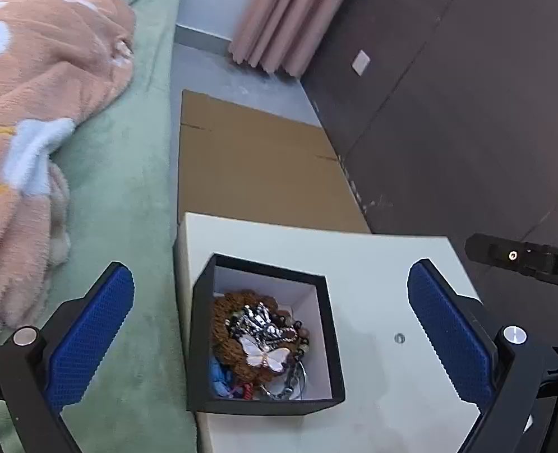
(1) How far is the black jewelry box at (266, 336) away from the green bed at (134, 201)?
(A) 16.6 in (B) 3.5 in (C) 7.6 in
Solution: C
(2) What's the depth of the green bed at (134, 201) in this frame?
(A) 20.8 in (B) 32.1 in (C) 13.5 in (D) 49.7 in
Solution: C
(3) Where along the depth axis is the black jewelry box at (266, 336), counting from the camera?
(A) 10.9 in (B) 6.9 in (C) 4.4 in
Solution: A
